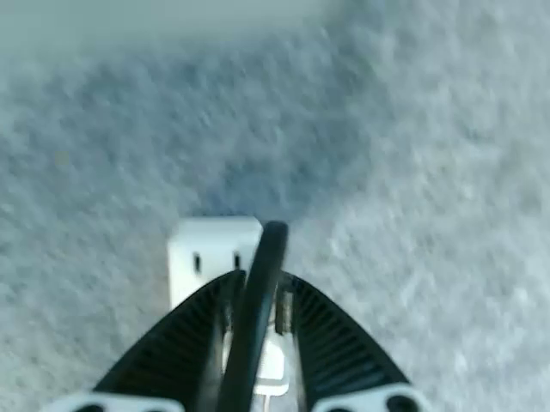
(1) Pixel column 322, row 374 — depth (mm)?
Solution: Looks like 86 millimeters.
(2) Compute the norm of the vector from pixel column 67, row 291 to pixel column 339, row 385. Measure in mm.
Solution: My estimate is 138 millimeters.
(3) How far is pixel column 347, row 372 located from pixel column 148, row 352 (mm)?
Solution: ~45 millimeters
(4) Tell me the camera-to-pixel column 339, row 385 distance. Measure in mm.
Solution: About 82 millimeters from the camera.
